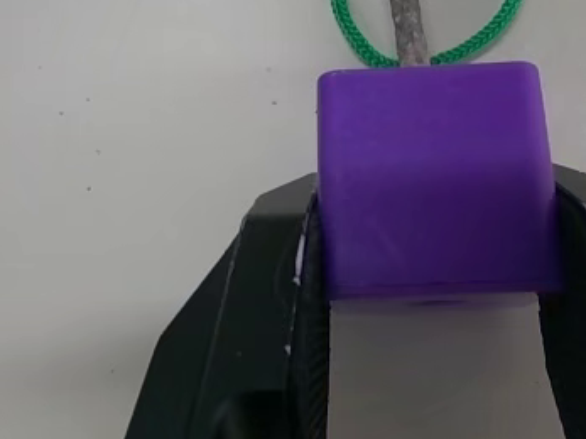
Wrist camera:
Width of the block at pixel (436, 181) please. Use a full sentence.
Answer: The width of the block at pixel (436, 181) is 0.028 m.
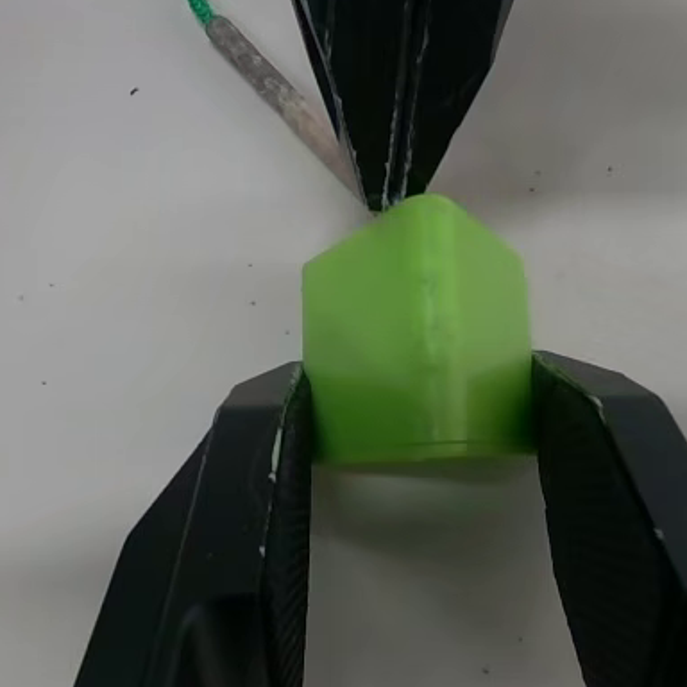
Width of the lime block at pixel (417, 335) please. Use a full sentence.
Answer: The width of the lime block at pixel (417, 335) is 0.030 m.
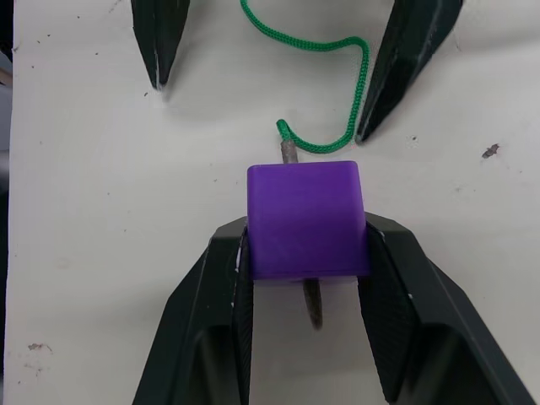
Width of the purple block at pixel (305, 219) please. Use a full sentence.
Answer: The width of the purple block at pixel (305, 219) is 0.028 m.
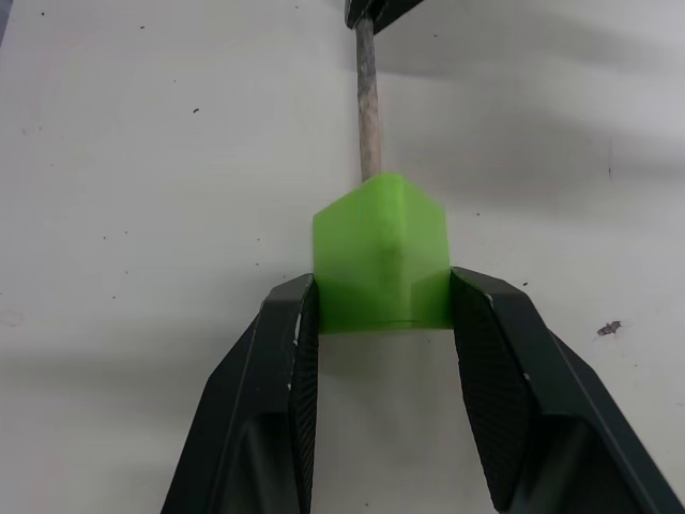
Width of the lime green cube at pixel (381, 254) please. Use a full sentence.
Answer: The width of the lime green cube at pixel (381, 254) is 0.031 m.
